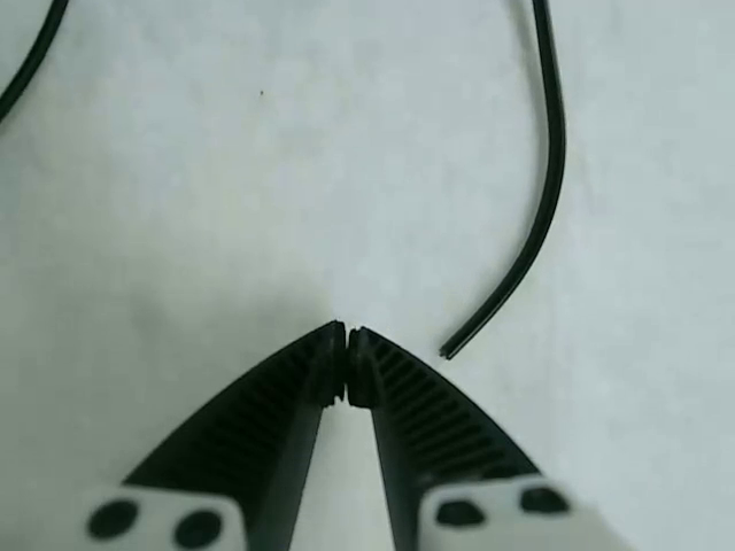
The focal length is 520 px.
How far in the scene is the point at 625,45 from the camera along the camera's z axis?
15.8 centimetres

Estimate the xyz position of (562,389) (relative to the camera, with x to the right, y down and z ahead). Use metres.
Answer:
(0.058, 0.035, 0.152)

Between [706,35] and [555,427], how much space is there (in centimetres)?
12.9

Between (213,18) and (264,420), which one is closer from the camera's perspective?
(264,420)

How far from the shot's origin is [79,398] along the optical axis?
0.475ft

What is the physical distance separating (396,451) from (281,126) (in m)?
0.102

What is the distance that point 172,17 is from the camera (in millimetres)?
156

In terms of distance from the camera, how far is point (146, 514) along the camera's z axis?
74mm

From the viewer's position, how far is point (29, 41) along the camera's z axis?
14.9 centimetres

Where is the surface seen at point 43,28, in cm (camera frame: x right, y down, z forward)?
(-9.2, -6.9, 15.1)

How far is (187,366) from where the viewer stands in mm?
148

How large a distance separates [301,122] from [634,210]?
0.102 m

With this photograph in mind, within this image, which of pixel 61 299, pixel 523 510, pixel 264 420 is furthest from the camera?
pixel 61 299

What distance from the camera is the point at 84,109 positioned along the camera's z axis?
0.152 metres

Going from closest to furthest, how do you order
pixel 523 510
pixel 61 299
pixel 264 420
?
pixel 523 510 → pixel 264 420 → pixel 61 299

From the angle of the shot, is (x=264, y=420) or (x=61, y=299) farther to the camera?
(x=61, y=299)

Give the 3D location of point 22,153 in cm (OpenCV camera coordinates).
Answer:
(-9.7, -3.3, 14.9)

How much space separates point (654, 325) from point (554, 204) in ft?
0.155

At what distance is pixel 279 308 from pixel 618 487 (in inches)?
4.36

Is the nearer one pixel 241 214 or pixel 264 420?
pixel 264 420

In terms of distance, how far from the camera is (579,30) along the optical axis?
0.519 feet

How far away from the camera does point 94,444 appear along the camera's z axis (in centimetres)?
14.4

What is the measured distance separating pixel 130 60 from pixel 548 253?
0.135 metres
